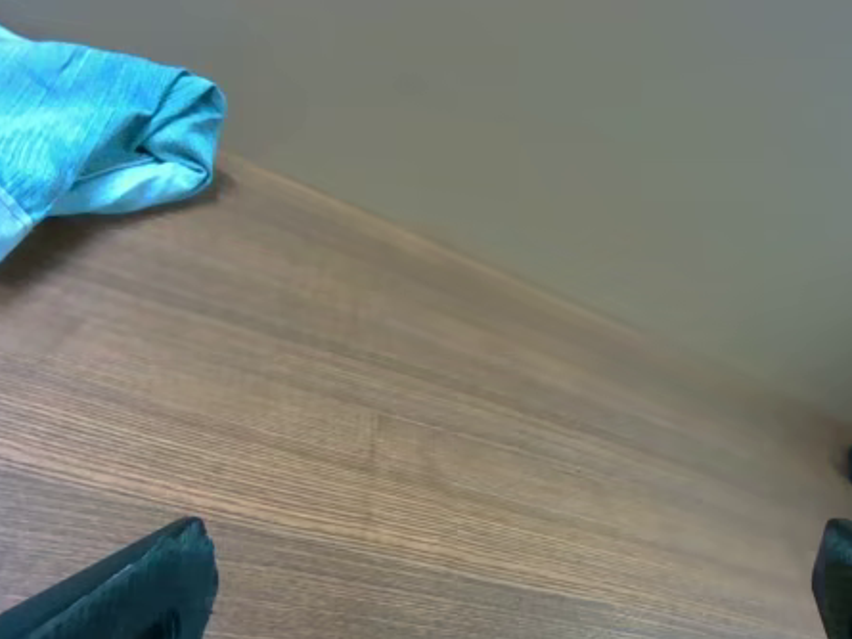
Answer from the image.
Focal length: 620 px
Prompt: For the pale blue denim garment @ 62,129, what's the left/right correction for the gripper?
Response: 261 millimetres to the left.

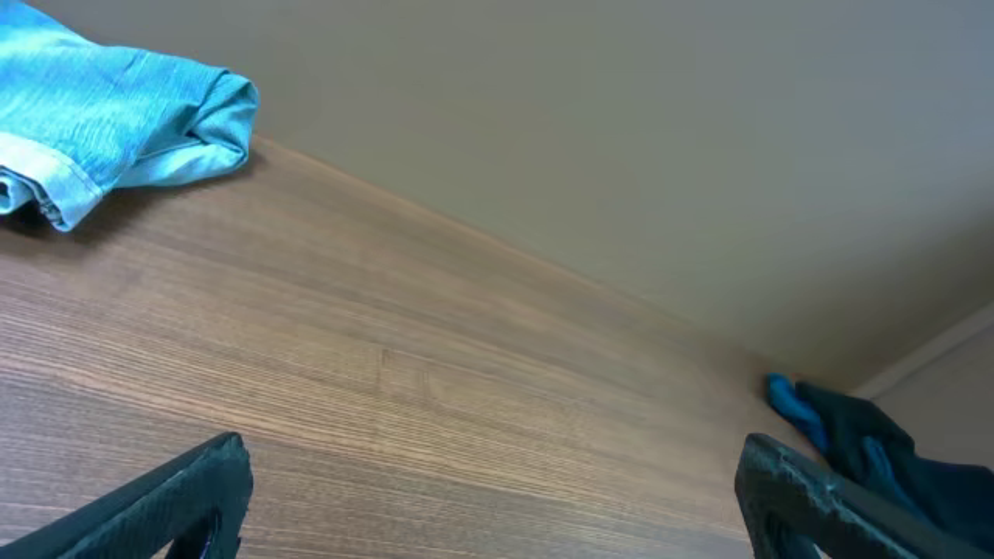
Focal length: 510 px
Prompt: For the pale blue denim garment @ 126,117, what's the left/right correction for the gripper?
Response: 260 millimetres to the left.

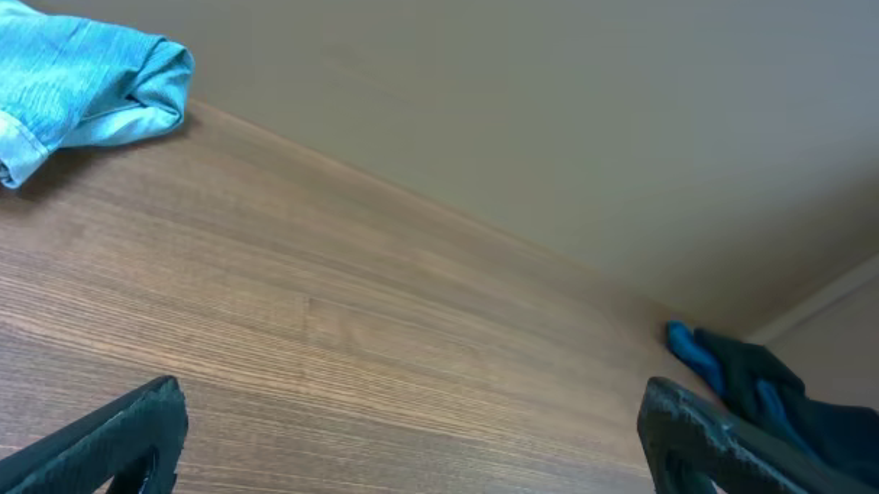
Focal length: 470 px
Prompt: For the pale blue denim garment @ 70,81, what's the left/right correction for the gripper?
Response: 261 millimetres to the left.

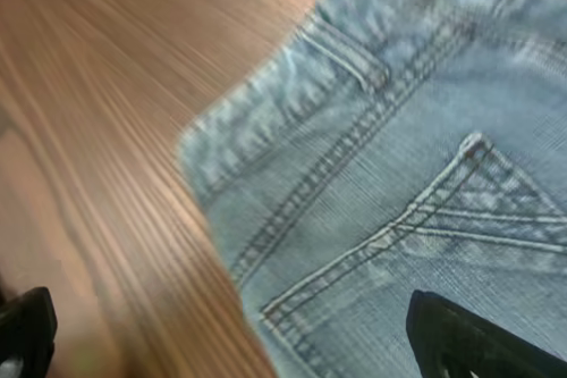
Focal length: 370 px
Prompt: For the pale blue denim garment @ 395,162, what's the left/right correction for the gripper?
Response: 69 millimetres to the right.

